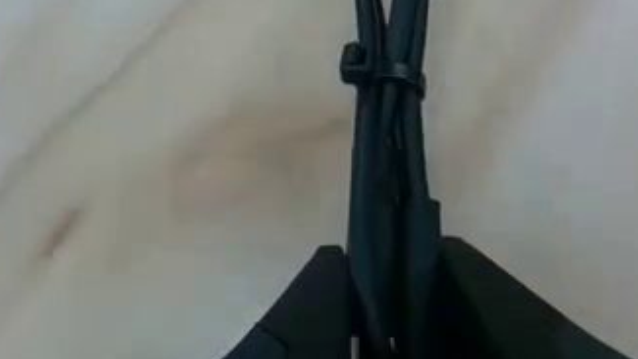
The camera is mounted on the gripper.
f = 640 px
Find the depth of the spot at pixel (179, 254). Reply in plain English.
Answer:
Relative to the camera, the spot at pixel (179, 254) sits at a depth of 4.7 in.
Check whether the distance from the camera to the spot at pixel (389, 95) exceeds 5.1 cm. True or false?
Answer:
True
